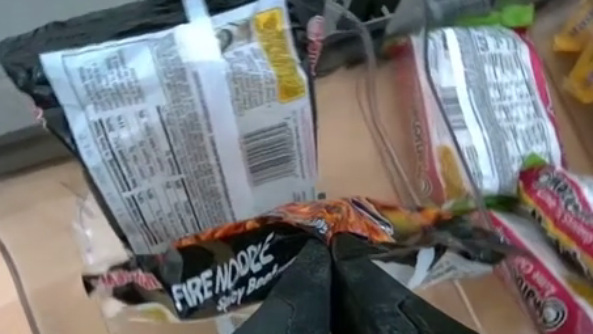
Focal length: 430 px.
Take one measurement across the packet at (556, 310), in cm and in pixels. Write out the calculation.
Real size ≈ 3.2 cm
Endpoints: (541, 330), (583, 279)
Size in the image = sqrt((583 - 541)^2 + (330 - 279)^2) = 66 px
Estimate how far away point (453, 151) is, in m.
0.266
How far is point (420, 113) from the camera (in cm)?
27.4
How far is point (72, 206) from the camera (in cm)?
23.9
